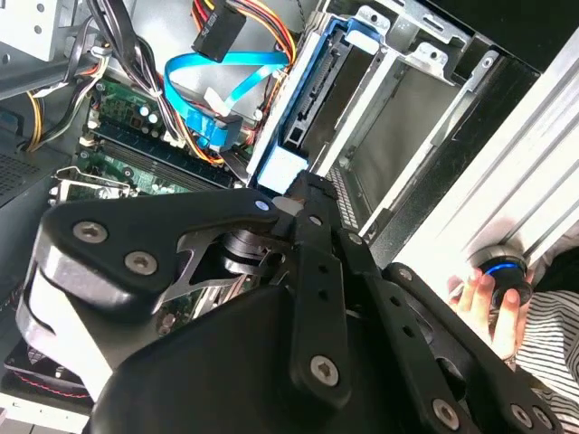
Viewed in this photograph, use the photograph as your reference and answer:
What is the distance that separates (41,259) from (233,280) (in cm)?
5.2

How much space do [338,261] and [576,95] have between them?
387mm

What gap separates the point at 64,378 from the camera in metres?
0.323

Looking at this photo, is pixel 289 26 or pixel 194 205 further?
pixel 289 26

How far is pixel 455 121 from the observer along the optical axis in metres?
0.185

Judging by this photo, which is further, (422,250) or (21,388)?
(422,250)

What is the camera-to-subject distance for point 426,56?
0.590 feet

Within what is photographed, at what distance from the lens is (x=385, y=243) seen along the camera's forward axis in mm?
218

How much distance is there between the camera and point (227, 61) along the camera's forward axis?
21.9 cm

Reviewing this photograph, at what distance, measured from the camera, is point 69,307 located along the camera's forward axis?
0.066 m

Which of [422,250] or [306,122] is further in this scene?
[422,250]

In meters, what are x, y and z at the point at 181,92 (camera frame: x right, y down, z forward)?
(-0.101, -0.117, 0.340)

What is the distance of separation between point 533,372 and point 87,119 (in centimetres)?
85.7

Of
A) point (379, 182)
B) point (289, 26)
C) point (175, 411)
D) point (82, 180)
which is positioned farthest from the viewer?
point (82, 180)

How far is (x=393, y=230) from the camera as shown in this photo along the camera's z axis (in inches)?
8.40

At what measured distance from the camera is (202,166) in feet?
1.128

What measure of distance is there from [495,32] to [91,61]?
287 millimetres

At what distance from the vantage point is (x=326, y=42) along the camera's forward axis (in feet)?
0.611

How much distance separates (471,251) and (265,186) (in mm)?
329

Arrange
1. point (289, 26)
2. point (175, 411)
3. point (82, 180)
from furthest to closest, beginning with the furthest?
point (82, 180) → point (289, 26) → point (175, 411)

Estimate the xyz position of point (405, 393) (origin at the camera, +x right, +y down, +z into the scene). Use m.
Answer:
(0.023, 0.035, 0.069)

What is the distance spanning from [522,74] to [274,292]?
0.165 m

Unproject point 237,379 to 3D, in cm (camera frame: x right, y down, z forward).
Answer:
(-0.9, 2.9, 6.3)
